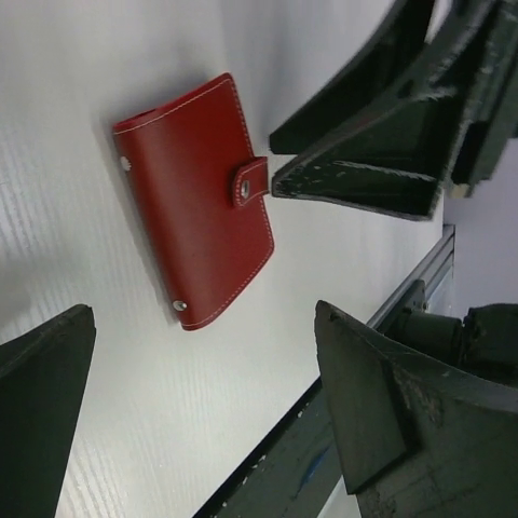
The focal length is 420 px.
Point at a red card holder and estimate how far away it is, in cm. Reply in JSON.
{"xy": [198, 177], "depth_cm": 19.6}
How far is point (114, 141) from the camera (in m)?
0.18
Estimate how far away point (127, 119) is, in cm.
18.3
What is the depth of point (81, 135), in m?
0.17
